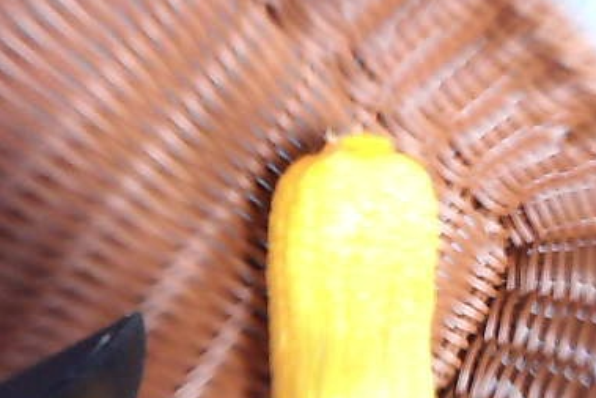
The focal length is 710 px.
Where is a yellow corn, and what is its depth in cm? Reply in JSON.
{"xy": [353, 346], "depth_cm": 19.3}
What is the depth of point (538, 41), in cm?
21.4
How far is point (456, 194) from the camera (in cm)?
24.5
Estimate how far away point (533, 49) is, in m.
0.216
